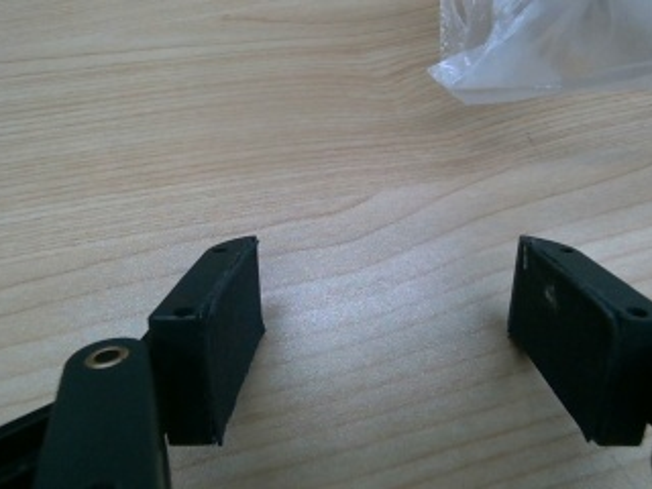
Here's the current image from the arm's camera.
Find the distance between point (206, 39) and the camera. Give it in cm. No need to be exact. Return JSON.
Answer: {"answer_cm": 17}
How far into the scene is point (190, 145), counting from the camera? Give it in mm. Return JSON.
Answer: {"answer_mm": 139}
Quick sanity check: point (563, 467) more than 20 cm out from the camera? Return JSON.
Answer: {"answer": false}
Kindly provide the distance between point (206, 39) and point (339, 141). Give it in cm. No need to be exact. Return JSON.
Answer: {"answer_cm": 7}
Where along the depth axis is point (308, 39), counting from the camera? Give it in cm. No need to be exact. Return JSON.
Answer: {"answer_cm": 16}
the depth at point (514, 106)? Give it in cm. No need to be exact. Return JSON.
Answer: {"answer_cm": 14}
